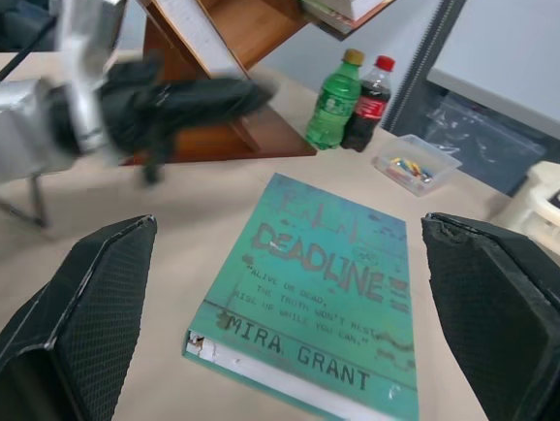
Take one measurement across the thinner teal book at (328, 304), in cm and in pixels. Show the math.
Actual size ≈ 16.8 cm
Opposite edges: (225, 262), (412, 338)
Size in the image = sqrt((412 - 225)^2 + (338 - 262)^2) = 202 px
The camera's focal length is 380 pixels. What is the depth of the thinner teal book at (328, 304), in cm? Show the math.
Distance from the camera = focal length * actual size / size in the image = 380 * 16.8 / 202 = 31.6 cm
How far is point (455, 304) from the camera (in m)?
0.083
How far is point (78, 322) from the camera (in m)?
0.063
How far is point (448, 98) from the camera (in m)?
0.918
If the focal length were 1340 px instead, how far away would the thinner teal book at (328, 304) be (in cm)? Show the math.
Distance from the camera = focal length * actual size / size in the image = 1340 * 16.8 / 202 = 111.4 cm
